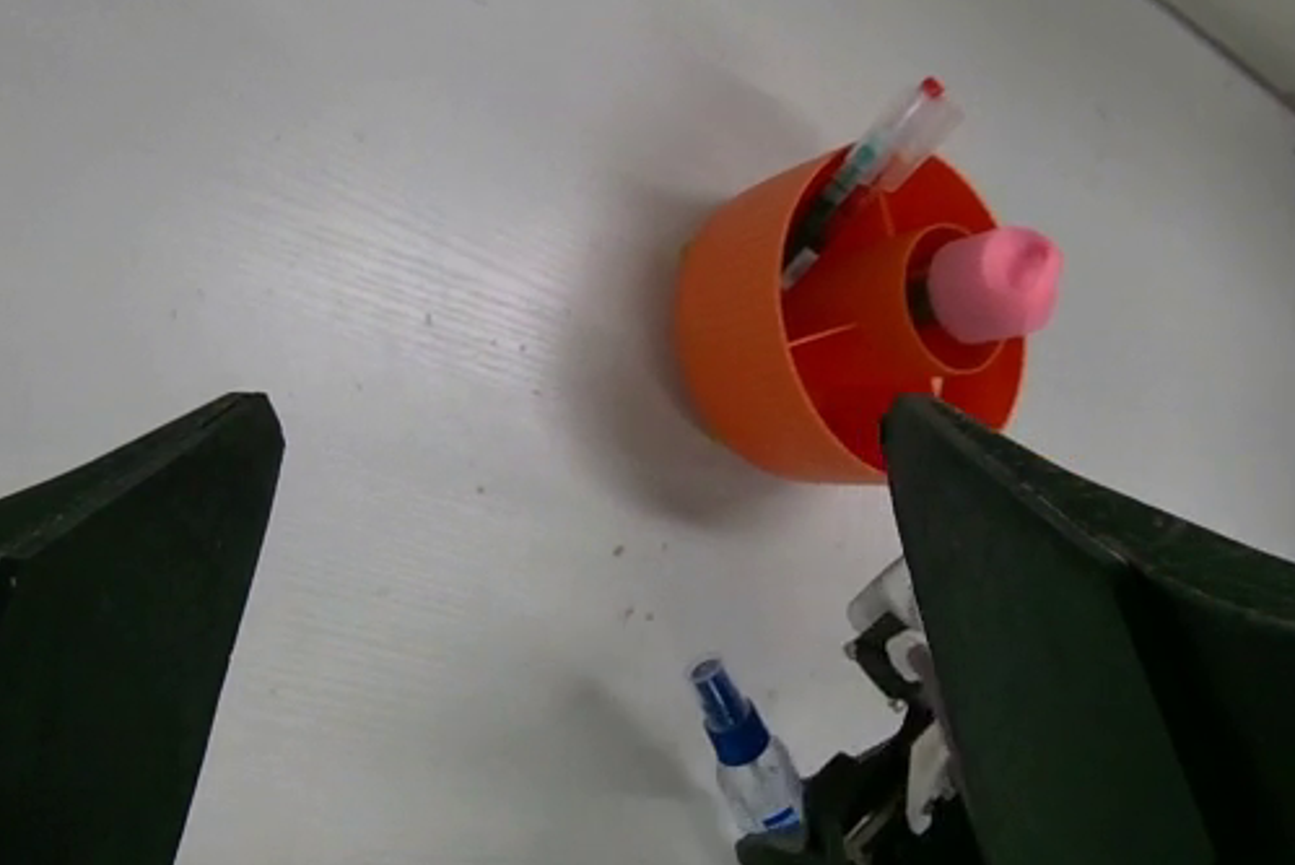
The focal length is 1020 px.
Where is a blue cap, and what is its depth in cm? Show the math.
Position in the image: (735, 731)
Edge pixels: (700, 661), (750, 761)
Span in pixels = √((750 - 700)² + (761 - 661)²) = 112 px
True span ≈ 4.3 cm
Distance from the camera = focal length · true span / span in pixels = 1020 · 4.3 / 112 = 39.2 cm
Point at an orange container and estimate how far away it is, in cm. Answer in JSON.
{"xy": [816, 333], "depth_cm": 42.4}
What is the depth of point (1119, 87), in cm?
70.5
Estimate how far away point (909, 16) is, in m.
0.602
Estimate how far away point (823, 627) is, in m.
0.496
